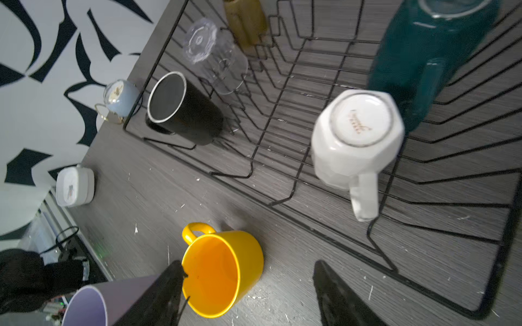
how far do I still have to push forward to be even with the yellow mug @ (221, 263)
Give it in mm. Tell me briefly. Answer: About 137mm.
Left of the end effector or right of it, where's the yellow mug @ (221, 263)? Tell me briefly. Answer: Should be left.
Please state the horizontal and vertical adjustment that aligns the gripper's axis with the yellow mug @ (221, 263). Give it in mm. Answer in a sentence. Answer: It's 42mm left and 180mm down.
